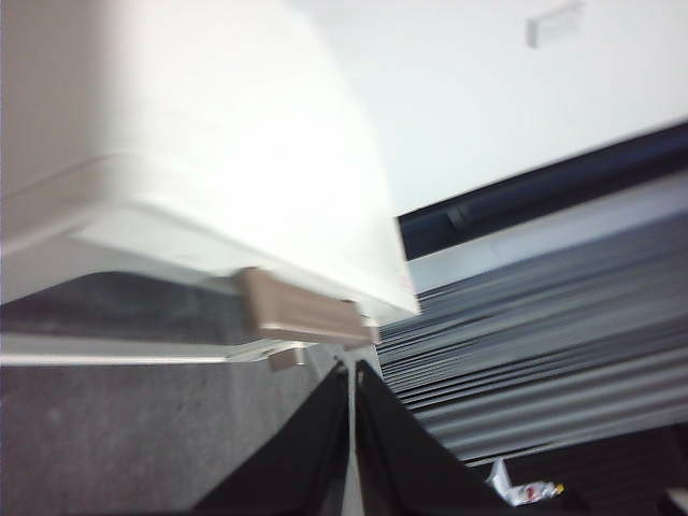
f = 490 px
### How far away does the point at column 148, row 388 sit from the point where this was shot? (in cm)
39.1 cm.

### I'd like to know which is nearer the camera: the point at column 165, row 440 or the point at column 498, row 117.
The point at column 165, row 440.

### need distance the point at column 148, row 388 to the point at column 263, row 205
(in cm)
26.9 cm.

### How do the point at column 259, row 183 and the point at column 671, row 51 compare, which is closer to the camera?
The point at column 259, row 183.

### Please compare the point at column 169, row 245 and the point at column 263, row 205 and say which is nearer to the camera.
The point at column 169, row 245.

